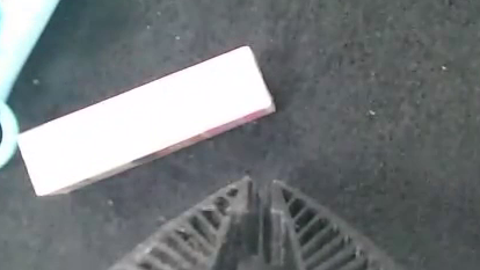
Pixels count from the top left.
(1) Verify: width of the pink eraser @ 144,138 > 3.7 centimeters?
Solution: Nope
